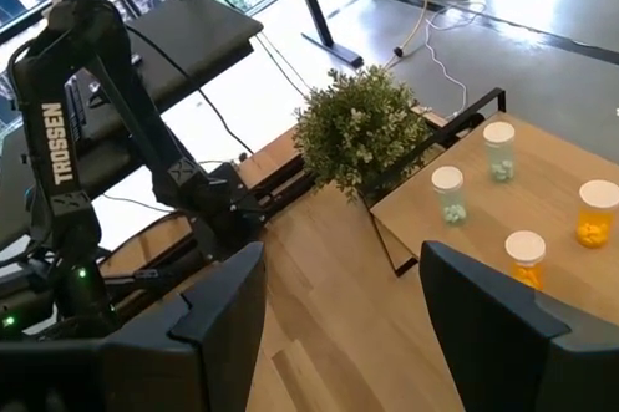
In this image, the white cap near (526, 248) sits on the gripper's right.
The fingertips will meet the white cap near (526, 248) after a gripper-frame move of 5.7 inches right, 3.5 inches down and 6.5 inches forward.
